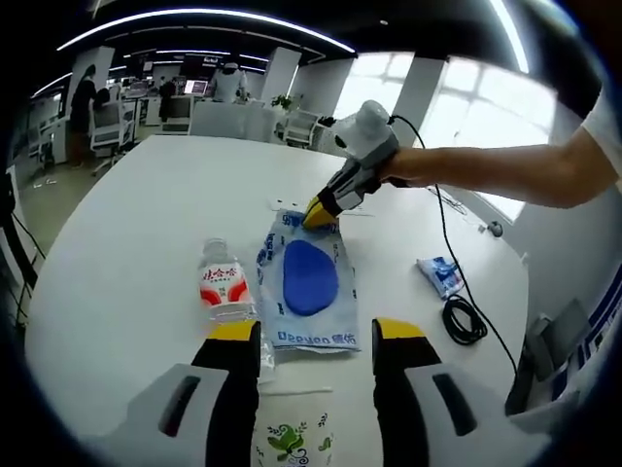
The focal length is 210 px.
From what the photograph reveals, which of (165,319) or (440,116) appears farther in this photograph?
(440,116)

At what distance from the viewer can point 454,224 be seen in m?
0.822

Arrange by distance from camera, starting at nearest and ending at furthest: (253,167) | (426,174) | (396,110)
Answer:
(426,174)
(253,167)
(396,110)

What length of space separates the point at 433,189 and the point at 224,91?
7.971 ft

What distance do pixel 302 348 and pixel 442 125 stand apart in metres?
3.000

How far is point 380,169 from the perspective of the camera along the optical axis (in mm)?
256

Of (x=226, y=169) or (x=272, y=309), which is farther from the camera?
(x=226, y=169)

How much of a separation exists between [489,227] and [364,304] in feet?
5.247

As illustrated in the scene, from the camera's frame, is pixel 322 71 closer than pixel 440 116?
No

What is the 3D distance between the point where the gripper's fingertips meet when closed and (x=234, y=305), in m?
0.073

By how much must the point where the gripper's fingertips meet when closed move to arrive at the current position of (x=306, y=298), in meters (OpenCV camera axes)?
(-0.010, 0.029, 0.110)

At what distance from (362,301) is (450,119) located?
288.5 centimetres

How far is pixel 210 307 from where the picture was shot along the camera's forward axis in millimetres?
146

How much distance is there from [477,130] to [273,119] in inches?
93.97

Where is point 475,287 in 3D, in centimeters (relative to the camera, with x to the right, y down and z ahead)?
(42.4, 15.0, 40.8)

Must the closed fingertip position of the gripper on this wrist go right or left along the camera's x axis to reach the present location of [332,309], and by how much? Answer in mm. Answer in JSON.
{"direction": "right", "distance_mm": 22}

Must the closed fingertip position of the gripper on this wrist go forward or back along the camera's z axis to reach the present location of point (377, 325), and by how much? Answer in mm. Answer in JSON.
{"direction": "back", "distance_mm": 20}

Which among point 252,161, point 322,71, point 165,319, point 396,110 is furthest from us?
point 322,71

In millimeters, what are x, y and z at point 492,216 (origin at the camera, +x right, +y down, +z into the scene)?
(1934, -163, 1632)

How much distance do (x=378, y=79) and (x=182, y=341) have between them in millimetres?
4324

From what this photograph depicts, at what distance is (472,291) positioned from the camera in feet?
1.278

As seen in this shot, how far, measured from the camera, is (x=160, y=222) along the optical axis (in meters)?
0.265

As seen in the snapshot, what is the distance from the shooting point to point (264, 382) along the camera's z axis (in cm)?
14.9

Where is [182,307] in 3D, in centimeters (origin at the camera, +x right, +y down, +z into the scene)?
(-14.8, 8.4, 17.8)

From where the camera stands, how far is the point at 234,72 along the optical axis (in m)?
1.694

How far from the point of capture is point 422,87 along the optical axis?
7.164 ft

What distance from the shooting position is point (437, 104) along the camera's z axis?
6.864 feet
